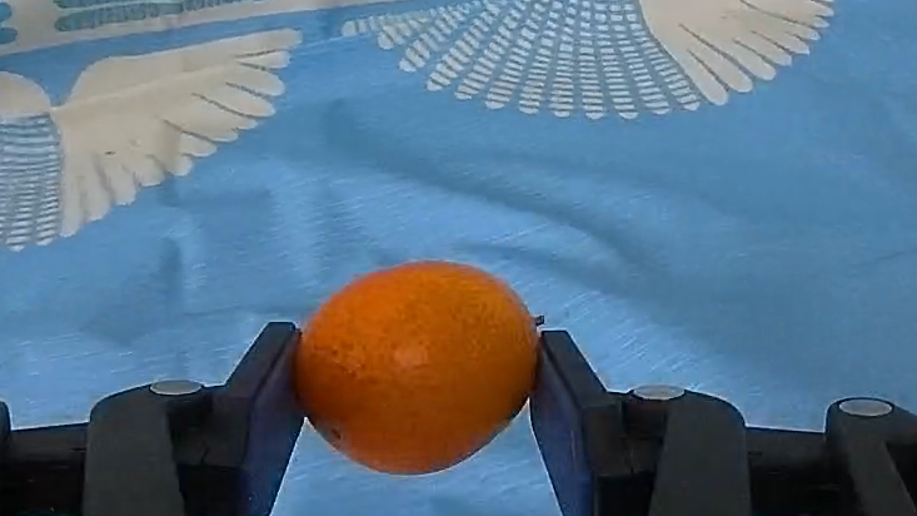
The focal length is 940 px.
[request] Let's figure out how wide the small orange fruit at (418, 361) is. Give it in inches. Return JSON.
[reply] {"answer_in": 1.2}
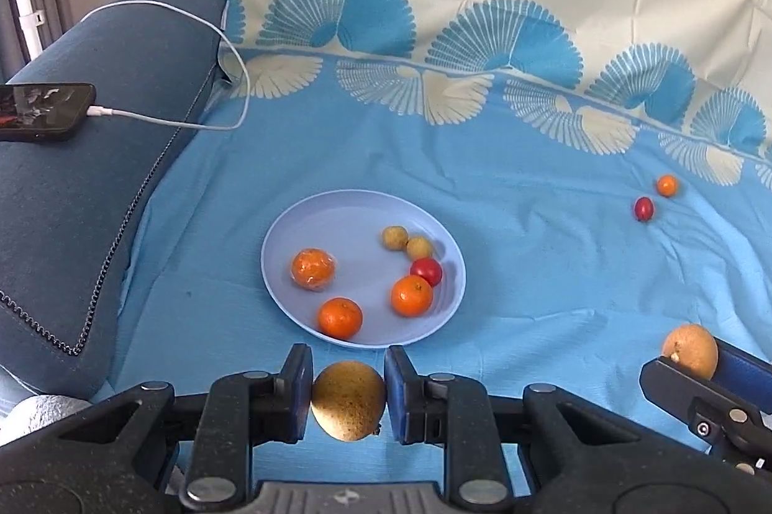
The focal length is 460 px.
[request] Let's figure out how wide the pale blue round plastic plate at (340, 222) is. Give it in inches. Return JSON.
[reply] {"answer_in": 7.7}
